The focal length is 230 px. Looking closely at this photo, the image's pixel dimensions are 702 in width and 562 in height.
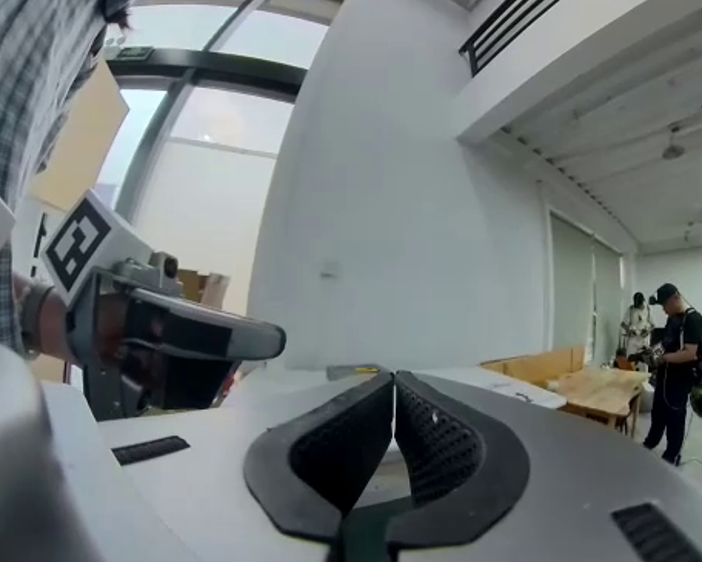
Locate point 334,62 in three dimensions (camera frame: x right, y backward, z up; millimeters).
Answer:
(-175, -1231, 1494)

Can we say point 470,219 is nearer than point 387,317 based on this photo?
No

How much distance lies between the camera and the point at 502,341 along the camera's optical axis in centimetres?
150.0

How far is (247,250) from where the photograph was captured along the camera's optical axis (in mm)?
1441

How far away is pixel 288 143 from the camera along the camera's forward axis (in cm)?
115.6

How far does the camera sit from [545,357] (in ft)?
5.153

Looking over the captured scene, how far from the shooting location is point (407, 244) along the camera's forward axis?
131.9 centimetres

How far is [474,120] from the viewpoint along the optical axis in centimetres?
125.4

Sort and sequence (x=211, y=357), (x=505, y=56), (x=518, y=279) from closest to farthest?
(x=211, y=357) < (x=505, y=56) < (x=518, y=279)

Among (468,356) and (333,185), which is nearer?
(333,185)

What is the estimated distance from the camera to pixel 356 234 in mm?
1244

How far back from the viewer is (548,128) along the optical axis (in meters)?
1.279

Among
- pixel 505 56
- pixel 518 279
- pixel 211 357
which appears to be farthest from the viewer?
pixel 518 279

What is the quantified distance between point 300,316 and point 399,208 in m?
0.821

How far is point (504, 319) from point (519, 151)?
1502 millimetres

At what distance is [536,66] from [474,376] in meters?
1.751

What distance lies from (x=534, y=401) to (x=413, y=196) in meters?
1.237

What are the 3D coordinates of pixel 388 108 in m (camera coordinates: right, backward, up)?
(0.219, -1.319, 1.169)

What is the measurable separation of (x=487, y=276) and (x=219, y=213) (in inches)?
73.60

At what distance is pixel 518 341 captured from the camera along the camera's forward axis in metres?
1.549

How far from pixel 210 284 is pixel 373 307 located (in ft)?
2.569

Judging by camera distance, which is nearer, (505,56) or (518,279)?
(505,56)

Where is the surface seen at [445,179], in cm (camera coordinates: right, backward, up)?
(63.8, -141.3, 70.2)
